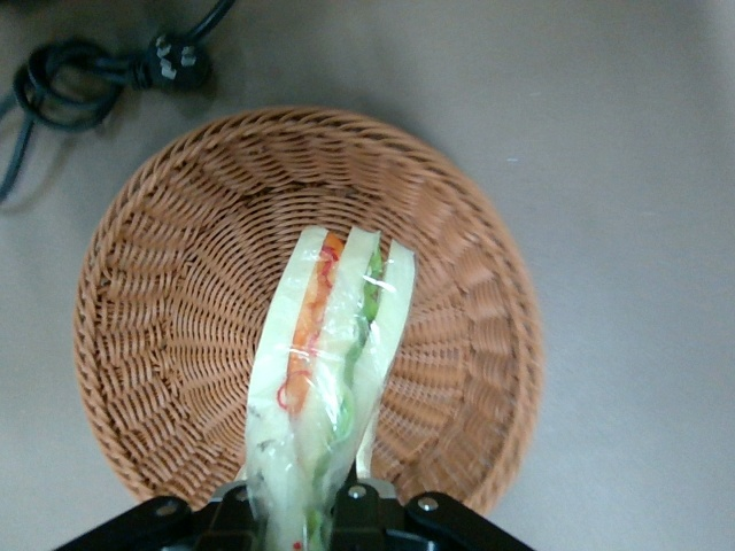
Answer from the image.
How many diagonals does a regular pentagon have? A regular pentagon has five diagonals.
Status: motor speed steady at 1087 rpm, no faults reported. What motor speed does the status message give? The motor speed is 1087 rpm.
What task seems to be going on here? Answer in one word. Grasping
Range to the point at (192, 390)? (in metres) About 0.323 m
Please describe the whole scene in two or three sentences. A wrapped sandwich with white bread and orange and green fillings is at the black gripper, over a round brown woven basket. The basket sits on a plain grey surface. A coiled black cable with a plug lies in the upper left corner.
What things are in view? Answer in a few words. Wrapped sandwich, woven basket, black cable with plug, gripper
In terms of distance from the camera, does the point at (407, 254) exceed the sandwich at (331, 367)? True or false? True
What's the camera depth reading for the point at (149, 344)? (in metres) About 0.318 m
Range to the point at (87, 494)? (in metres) About 0.364 m
